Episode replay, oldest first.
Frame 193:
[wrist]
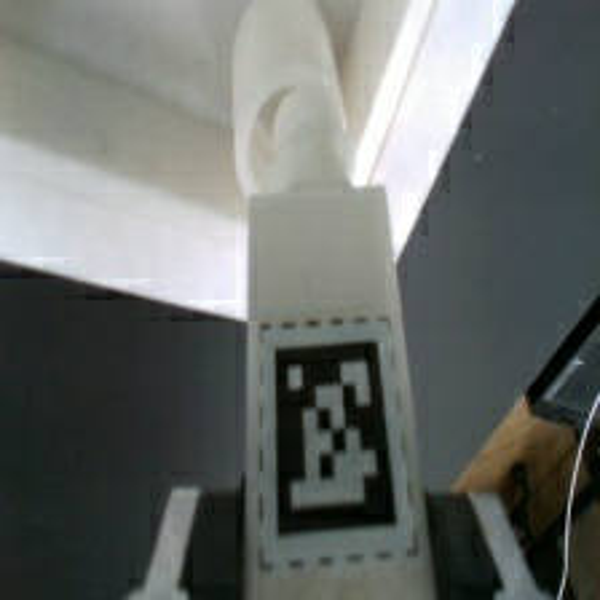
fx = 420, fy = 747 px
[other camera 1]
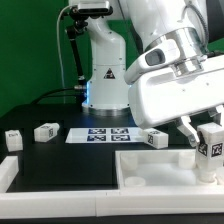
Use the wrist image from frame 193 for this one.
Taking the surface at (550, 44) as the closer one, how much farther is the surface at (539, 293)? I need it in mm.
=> 65 mm
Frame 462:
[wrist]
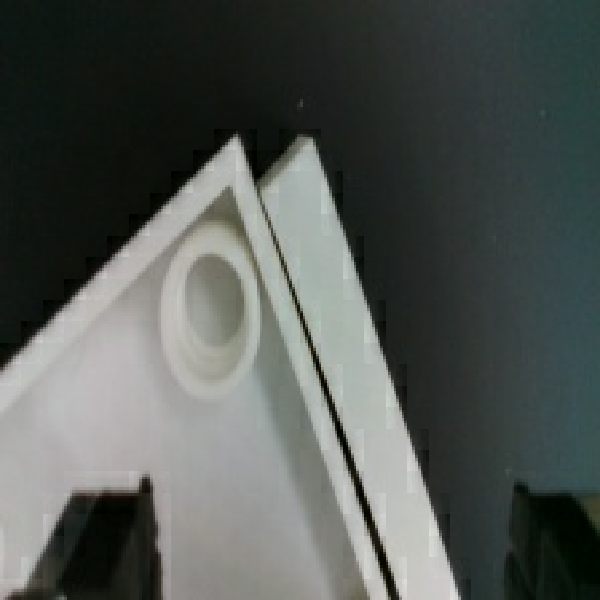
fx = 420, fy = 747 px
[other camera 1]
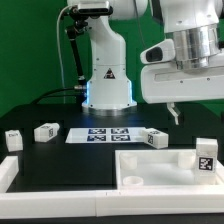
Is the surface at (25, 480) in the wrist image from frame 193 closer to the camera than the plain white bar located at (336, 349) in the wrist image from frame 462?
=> no
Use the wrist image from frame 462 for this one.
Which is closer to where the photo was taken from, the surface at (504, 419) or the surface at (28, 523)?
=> the surface at (28, 523)
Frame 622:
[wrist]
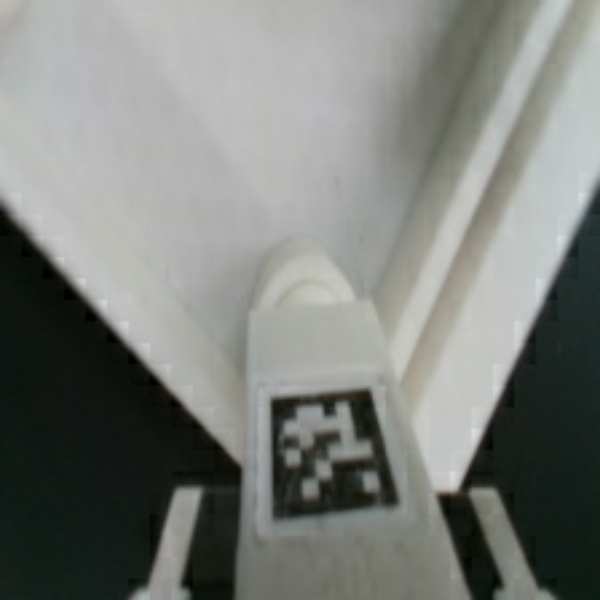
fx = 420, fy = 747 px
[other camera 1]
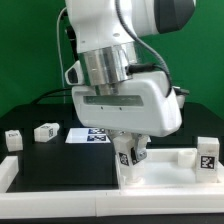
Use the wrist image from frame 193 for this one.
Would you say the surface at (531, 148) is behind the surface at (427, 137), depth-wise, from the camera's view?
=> yes
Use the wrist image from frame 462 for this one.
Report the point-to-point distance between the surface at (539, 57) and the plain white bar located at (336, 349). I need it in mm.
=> 114 mm
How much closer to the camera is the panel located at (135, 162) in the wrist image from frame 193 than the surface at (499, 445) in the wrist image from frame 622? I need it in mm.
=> 40 mm
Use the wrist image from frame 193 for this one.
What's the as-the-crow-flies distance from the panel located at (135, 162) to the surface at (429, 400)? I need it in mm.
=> 187 mm
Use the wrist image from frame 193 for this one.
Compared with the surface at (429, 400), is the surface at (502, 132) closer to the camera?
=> yes
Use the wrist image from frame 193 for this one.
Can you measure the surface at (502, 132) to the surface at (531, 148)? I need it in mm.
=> 16 mm
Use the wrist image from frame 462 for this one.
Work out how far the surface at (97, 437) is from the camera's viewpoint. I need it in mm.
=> 167 mm
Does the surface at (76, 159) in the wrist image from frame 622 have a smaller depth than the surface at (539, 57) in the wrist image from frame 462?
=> yes
